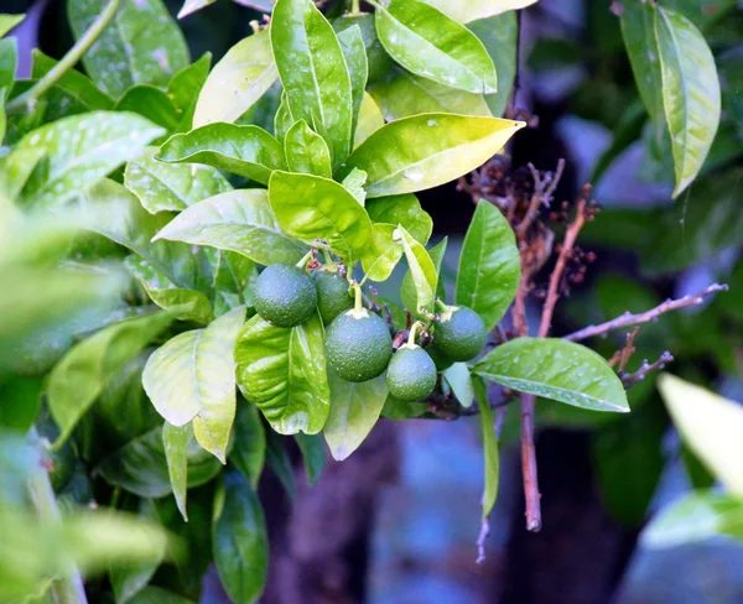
Roughly how far is the branch @ column 645, row 314 from the lime @ column 285, row 295 in the actual scene?
The branch @ column 645, row 314 and the lime @ column 285, row 295 are 19.8 centimetres apart.
How far away from the viewer does the cluster of unripe fruit @ column 367, row 331 sit?
The cluster of unripe fruit @ column 367, row 331 lies at roughly 56.5 centimetres from the camera.
Is the green citrus fruit @ column 358, row 345 nearer the camera than the branch @ column 645, row 314, or is it the reverse?
Of the two, the green citrus fruit @ column 358, row 345 and the branch @ column 645, row 314, the one nearest the camera is the green citrus fruit.
Of the lime @ column 285, row 295 and pixel column 498, row 243, which is a longer way from the camera?
From the camera's viewpoint, the farther of the lime @ column 285, row 295 and pixel column 498, row 243 is pixel column 498, row 243.
So how far away from us is the green leaf @ column 687, row 93 in this picture?
The camera is separated from the green leaf @ column 687, row 93 by 68.6 centimetres.
What is the depth value of pixel column 317, row 227?
The scene depth at pixel column 317, row 227 is 57.0 centimetres.
Tell me the distance between the green citrus fruit @ column 358, row 345 and the green leaf @ column 687, row 93.
Measured point to point, the green citrus fruit @ column 358, row 345 and the green leaf @ column 687, row 93 are 23.8 centimetres apart.
